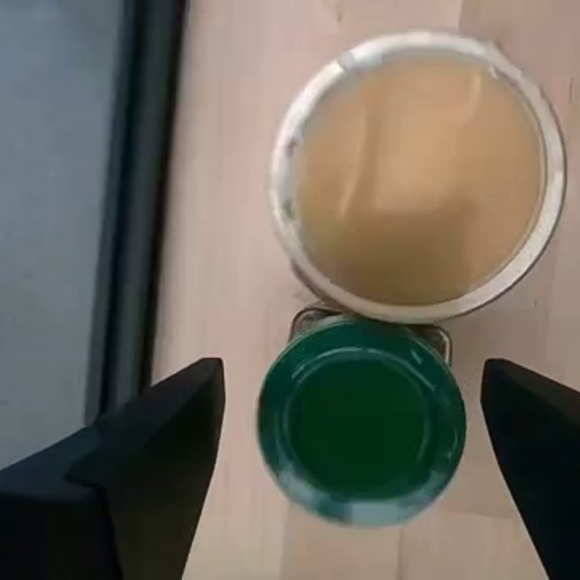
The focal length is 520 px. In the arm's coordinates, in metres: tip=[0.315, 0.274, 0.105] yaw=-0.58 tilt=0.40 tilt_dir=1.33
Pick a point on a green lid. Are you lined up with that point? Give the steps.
Green lid: at (360, 405)
Going straight down, the gripper lands at: (356, 385)
Error right in the picture ≈ 0.000 m
Error up in the picture ≈ -0.004 m
Picture right, in the arm's axes = (cos(yaw), sin(yaw)) = (cos(-0.58), sin(-0.58)) = (0.836, -0.548)
Picture up, in the arm's axes = (-sin(yaw), cos(yaw)) = (0.548, 0.836)
Move = error right * picture right + error up * picture up = 0.000 * (0.836, -0.548) + (-0.004) * (0.548, 0.836) = (-0.002, -0.003) m
Goal = tip + move = (0.315, 0.274) + (-0.002, -0.003) = (0.313, 0.271) m
Length of the move = sqrt((-0.002)^2 + (-0.003)^2) = 0.004 m
Lined up (within 0.02 m)? 0.004 < 0.02, so yes
